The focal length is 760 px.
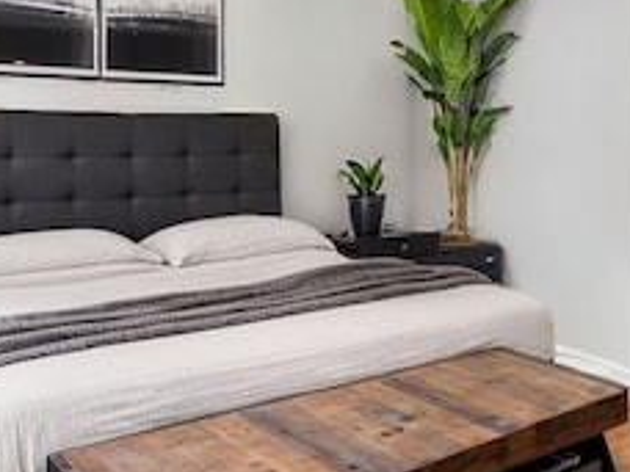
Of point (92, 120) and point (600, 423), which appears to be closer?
point (600, 423)

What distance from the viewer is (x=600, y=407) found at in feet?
6.85

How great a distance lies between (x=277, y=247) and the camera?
353 centimetres

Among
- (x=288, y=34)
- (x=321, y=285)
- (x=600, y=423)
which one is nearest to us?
(x=600, y=423)

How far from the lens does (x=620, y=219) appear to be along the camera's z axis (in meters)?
3.57

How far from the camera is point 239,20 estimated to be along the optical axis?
154 inches

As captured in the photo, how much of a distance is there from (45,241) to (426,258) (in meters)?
1.87

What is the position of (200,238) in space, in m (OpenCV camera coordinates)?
(-0.48, -0.01, 3.38)

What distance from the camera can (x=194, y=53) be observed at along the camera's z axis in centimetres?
378

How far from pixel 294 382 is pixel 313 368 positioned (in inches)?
2.7

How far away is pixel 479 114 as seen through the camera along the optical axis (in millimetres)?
4139

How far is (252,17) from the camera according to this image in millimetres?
3942

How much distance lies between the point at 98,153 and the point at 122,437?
6.08ft

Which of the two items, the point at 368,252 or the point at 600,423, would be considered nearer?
the point at 600,423

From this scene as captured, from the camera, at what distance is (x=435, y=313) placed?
2510 mm

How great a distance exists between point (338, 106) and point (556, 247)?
1419 mm

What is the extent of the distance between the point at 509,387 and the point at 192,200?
2039 mm

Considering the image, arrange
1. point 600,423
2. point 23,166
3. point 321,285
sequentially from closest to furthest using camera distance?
point 600,423 < point 321,285 < point 23,166

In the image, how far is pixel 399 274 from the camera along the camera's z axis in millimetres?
2905

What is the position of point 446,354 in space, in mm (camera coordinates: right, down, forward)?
(418, 354, 2426)

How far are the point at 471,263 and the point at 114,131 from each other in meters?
1.95

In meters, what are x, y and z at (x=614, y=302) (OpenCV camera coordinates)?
(1.46, 0.31, 3.65)

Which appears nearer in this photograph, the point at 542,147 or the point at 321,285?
the point at 321,285
